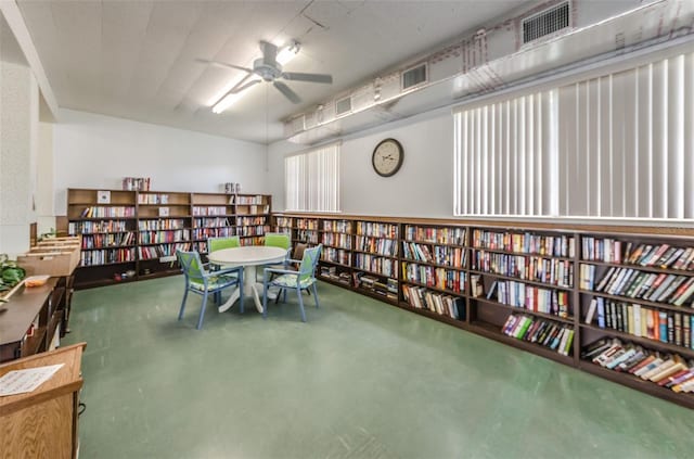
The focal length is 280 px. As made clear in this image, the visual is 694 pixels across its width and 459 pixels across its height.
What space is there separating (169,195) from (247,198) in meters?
1.56

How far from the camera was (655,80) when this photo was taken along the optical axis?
7.15 ft

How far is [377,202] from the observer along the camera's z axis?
14.6ft

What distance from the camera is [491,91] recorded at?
3.04 m

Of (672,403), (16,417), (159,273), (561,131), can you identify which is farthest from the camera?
(159,273)

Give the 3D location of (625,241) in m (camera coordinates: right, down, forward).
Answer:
(2.29, 0.10, 2.26)

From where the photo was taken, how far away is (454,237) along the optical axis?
328 cm

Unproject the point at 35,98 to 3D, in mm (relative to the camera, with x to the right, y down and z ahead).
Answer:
(-3210, -1351, 2832)

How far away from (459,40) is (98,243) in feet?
19.7

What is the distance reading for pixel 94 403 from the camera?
1.89 metres

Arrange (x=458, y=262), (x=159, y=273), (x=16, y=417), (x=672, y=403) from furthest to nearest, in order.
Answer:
(x=159, y=273)
(x=458, y=262)
(x=672, y=403)
(x=16, y=417)

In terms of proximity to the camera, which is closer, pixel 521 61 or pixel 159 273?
pixel 521 61

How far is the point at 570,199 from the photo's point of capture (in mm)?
2613

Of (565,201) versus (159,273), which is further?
(159,273)

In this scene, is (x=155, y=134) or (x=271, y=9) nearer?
(x=271, y=9)

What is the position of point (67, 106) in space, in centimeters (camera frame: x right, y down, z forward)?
(-456, -200, 449)

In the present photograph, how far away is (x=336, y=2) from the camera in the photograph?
7.15ft

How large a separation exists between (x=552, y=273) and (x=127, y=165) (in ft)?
22.0

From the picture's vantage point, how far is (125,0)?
7.18 ft

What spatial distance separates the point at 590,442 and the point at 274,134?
6216 mm

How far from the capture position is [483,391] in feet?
6.75

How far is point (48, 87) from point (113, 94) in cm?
65

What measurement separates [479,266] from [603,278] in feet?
3.31
